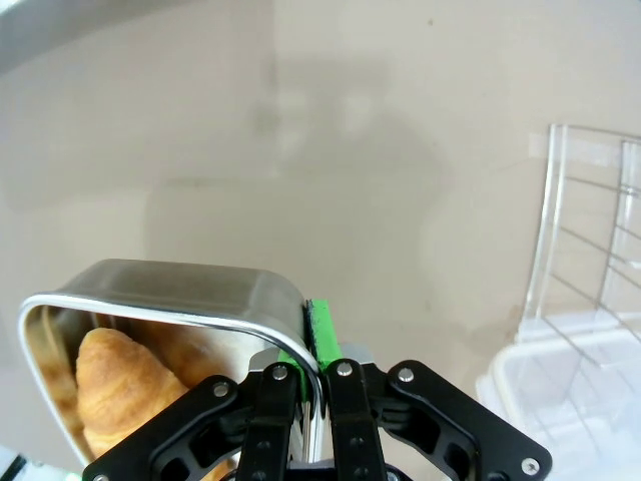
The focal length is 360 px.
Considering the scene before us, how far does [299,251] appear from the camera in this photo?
251 millimetres

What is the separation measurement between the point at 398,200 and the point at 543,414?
271 millimetres

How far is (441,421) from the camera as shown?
85 mm

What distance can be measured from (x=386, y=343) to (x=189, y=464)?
0.204m

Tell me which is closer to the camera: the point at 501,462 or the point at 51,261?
the point at 501,462

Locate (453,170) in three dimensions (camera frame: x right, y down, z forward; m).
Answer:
(0.089, -0.053, 0.238)

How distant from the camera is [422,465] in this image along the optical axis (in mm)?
305

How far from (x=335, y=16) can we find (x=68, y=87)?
21.4 cm

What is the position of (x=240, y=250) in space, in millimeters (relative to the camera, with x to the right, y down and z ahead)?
(-59, 2, 251)

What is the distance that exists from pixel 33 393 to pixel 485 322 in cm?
47.7

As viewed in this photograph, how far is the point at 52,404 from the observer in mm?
129

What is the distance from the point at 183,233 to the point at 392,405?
0.657 feet

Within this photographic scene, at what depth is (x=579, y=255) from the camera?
0.840 feet

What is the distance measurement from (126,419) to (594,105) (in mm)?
373

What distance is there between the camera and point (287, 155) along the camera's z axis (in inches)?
9.27

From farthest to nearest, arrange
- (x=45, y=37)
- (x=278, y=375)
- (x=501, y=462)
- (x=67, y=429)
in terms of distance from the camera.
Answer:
(x=45, y=37)
(x=67, y=429)
(x=278, y=375)
(x=501, y=462)

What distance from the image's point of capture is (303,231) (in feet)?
0.814

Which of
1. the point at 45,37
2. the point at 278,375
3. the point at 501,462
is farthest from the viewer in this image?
the point at 45,37

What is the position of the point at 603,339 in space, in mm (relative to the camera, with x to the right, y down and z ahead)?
(274, 91, 275)

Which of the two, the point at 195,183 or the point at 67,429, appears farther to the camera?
the point at 195,183

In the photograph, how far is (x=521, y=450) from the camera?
0.069 metres

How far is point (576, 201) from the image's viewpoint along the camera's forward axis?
245 mm

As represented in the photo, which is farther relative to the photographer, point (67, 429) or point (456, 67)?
point (456, 67)
